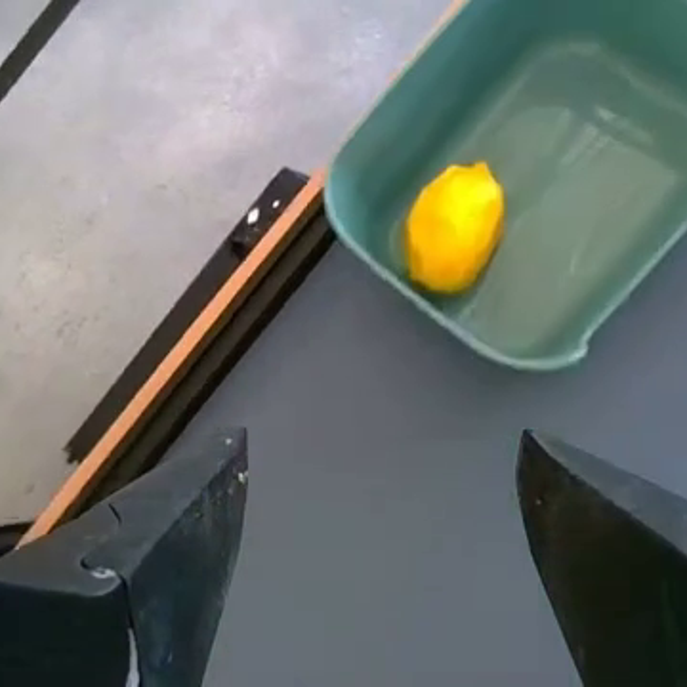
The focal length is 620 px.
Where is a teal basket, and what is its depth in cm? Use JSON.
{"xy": [615, 98], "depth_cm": 33.9}
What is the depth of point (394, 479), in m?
0.33
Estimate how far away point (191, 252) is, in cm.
129.2
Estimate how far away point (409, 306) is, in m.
0.34
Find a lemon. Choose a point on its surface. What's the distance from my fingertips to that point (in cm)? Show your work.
Where the fingertips would meet: pixel (387, 458), depth ≈ 11.0 cm
Lemon: pixel (453, 226), depth ≈ 30.1 cm
Forward = object depth - fingertip depth = 30.1 - 11.0 = 19.1 cm
Right of the fingertips ≈ 5.0 cm
Down from the fingertips ≈ -8.0 cm
Total distance = sqrt(forward^2 + right^2 + down^2) = sqrt(19.1^2 + 5.0^2 + (-8.0)^2) = 21.3 cm
